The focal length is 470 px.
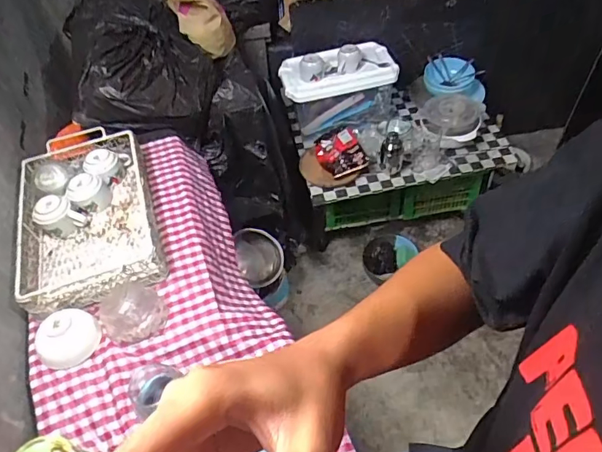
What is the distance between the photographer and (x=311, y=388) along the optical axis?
221mm

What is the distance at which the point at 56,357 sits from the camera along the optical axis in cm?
81.9

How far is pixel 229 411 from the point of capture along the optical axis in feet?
0.639

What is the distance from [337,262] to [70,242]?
1.074 metres

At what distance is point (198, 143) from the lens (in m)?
1.311

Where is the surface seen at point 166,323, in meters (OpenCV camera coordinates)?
(-0.250, 0.182, 0.870)

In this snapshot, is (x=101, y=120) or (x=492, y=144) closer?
(x=101, y=120)

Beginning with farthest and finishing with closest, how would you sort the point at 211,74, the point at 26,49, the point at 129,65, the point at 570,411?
the point at 26,49
the point at 211,74
the point at 129,65
the point at 570,411

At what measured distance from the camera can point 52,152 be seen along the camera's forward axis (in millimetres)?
1127

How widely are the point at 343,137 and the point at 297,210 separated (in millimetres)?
313

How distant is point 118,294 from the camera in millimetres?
823

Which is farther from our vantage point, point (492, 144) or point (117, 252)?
point (492, 144)

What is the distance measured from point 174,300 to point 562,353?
2.429ft

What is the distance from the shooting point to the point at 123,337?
33.10 inches

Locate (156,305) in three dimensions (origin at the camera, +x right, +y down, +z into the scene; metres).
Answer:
(-0.271, 0.149, 0.879)

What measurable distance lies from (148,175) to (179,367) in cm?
50.2

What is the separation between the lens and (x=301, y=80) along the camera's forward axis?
1.604m

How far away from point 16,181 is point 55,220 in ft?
0.518

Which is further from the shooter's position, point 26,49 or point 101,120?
point 26,49

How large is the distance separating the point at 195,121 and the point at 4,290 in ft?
2.040

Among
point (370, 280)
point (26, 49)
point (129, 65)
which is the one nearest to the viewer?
point (129, 65)

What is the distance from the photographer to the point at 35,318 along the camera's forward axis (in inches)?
35.40

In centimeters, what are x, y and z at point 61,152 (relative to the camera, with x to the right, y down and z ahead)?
(-57.7, -17.7, 113.0)
